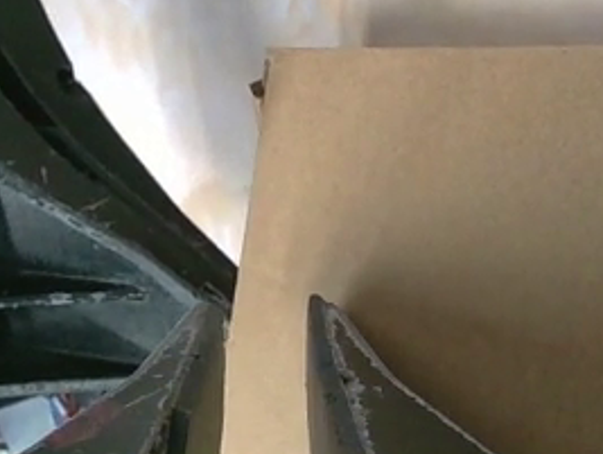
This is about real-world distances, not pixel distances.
how far away is the spot at (565,114) from the spot at (477,391)
1.6 inches
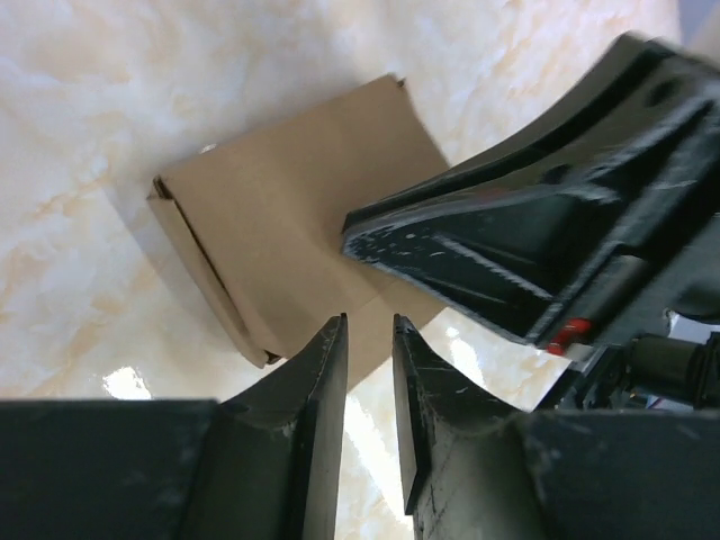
how far away is the spot at (192,245) from the spot at (618,371)
17.2 inches
